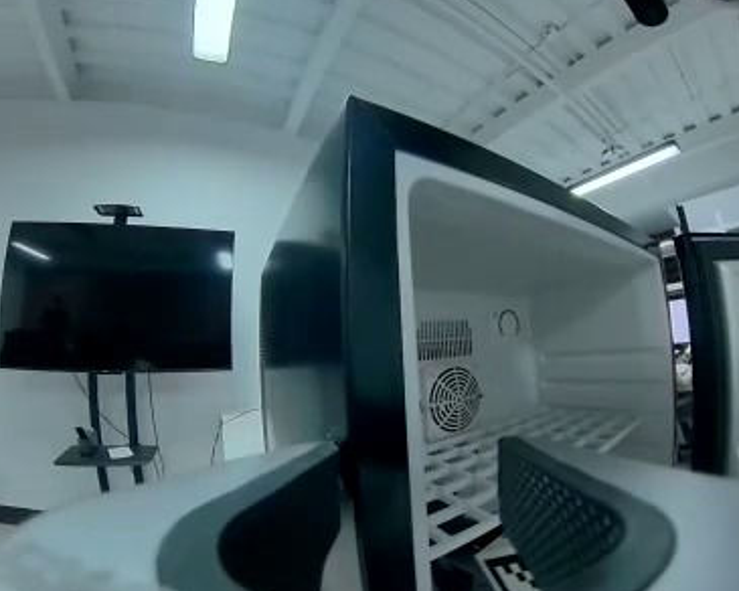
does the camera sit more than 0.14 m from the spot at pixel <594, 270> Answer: yes
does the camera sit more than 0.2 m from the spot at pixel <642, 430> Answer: yes
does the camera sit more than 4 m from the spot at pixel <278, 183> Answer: no
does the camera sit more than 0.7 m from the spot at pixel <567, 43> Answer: yes
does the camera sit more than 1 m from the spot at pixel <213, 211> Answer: yes
